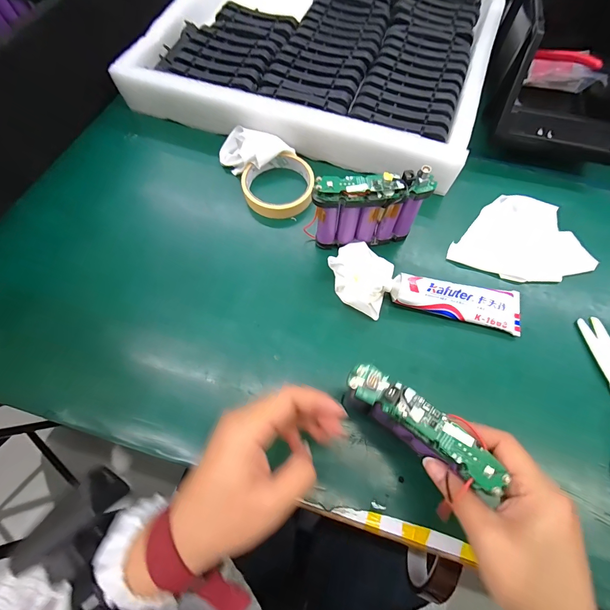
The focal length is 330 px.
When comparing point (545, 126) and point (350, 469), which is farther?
point (545, 126)

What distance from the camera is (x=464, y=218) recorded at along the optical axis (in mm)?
396

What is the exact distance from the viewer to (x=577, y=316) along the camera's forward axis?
0.34 metres

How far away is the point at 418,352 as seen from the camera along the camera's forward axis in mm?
336

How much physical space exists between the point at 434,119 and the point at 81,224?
0.47 meters

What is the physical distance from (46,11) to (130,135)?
134 millimetres

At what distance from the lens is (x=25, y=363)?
445mm

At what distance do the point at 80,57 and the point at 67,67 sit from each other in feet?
0.07

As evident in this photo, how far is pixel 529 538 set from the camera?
0.18 m

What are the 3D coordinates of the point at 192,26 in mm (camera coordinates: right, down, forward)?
(-161, -402, 479)

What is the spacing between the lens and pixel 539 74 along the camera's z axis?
44.7cm

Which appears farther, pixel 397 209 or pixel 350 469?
pixel 397 209

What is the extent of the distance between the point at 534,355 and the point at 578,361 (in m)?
0.04

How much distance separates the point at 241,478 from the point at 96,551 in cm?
10.2

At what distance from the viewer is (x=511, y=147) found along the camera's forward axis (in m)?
0.42

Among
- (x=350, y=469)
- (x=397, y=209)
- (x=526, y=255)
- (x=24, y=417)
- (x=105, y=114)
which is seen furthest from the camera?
(x=24, y=417)

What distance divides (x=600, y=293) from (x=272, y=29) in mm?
549

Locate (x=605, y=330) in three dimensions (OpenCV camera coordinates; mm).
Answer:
(315, 26, 336)

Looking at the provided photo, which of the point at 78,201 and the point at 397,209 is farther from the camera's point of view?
the point at 78,201

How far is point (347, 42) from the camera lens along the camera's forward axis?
0.46 meters

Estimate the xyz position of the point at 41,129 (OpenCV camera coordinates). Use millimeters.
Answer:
(-328, -219, 418)

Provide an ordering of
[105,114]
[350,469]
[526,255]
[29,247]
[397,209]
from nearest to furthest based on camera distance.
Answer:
[350,469], [397,209], [526,255], [29,247], [105,114]

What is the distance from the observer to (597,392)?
312 millimetres
